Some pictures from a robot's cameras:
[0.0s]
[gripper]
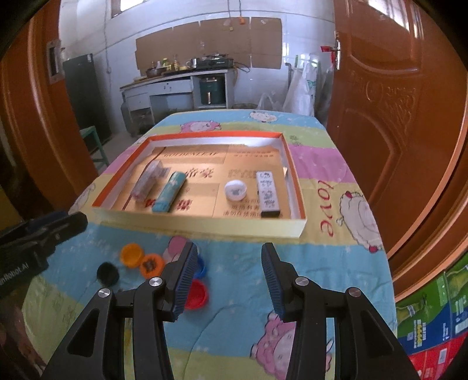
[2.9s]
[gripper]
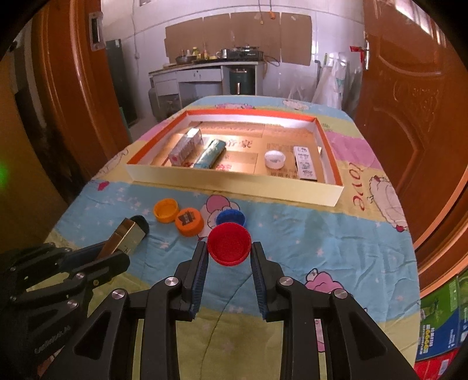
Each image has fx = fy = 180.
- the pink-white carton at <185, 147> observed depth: 27.9 cm
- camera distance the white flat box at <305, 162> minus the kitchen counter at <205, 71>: -116.6 cm
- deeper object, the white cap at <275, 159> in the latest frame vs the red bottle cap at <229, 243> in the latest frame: The white cap
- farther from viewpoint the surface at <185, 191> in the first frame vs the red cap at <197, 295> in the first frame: The surface at <185, 191> in the first frame
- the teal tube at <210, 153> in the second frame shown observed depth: 26.5 cm
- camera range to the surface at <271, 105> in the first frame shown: 118.2 cm
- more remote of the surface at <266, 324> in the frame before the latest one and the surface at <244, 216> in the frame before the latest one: The surface at <244, 216> in the frame before the latest one
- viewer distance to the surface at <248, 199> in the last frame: 21.5 cm
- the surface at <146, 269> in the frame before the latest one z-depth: 17.1 cm
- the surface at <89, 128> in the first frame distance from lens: 112.5 cm
